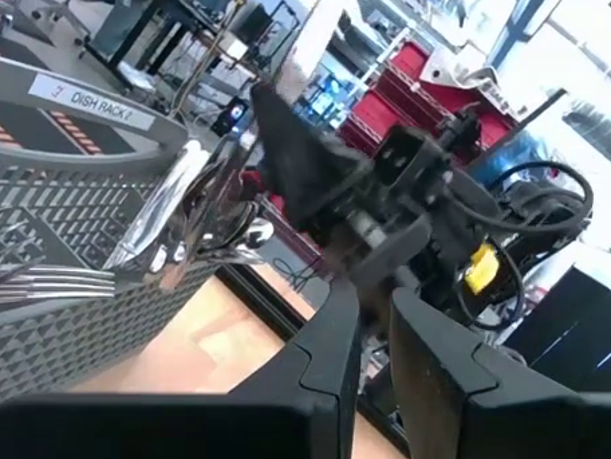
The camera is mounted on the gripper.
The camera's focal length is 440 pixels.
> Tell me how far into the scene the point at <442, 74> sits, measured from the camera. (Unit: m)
2.213 metres.
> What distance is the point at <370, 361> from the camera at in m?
0.669 metres.
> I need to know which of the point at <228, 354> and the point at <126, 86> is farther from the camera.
The point at <126, 86>.
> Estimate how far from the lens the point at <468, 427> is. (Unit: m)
0.062 metres.
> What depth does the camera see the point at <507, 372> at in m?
0.061 metres.
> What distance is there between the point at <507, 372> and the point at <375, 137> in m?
2.461 metres.
